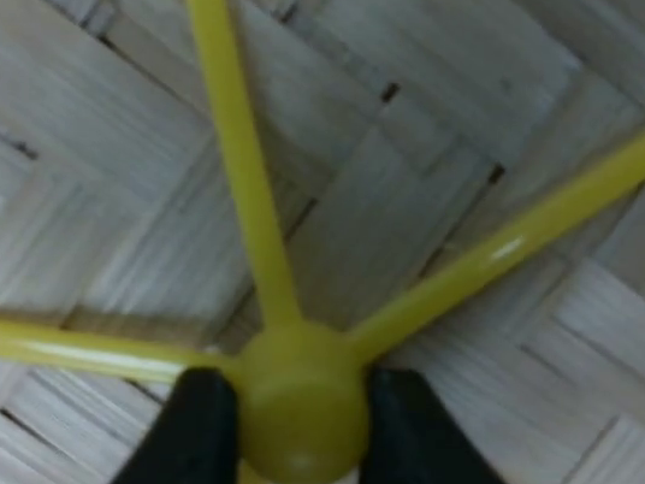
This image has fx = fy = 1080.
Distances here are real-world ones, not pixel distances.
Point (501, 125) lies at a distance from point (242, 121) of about 3.2 centimetres.
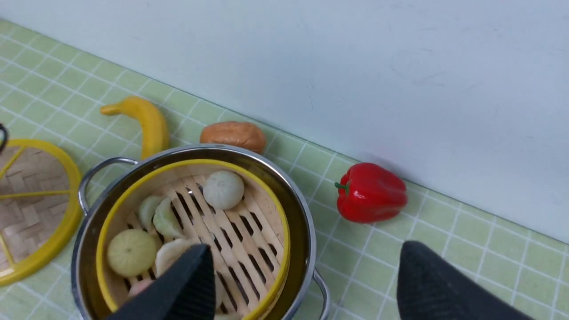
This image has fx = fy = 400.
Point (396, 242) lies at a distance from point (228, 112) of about 33.1 centimetres.
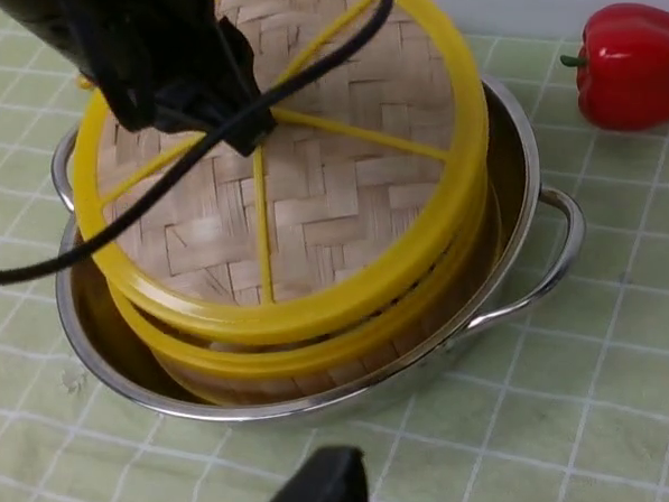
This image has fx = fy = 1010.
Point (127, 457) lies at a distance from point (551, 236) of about 27.6 centimetres.
